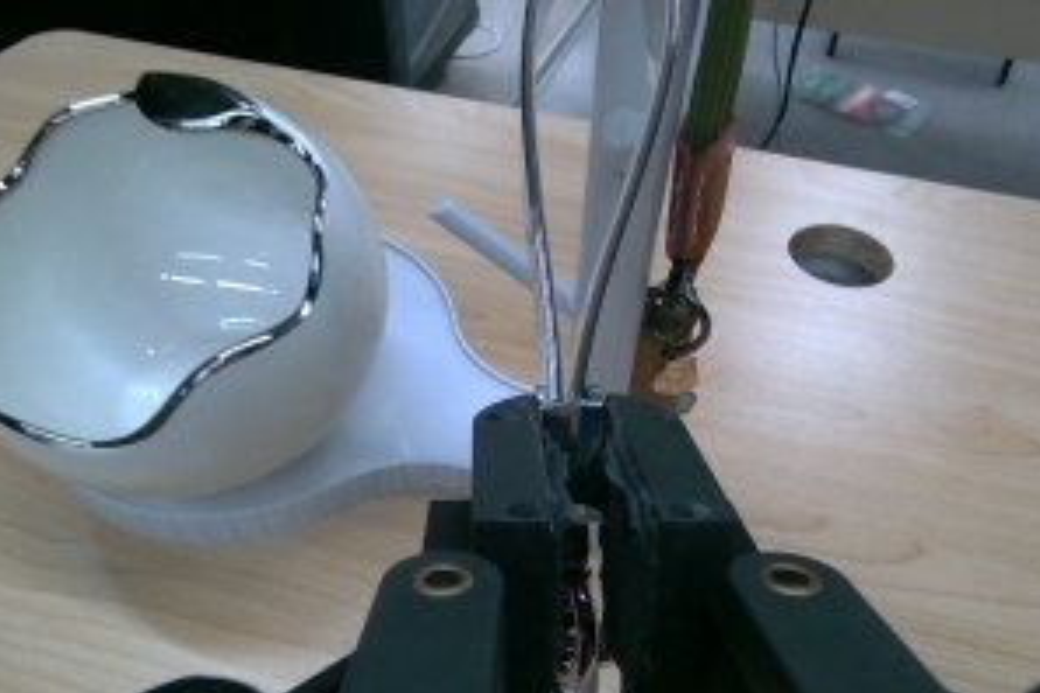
The real-world width of the white bowl is close to 0.121m.
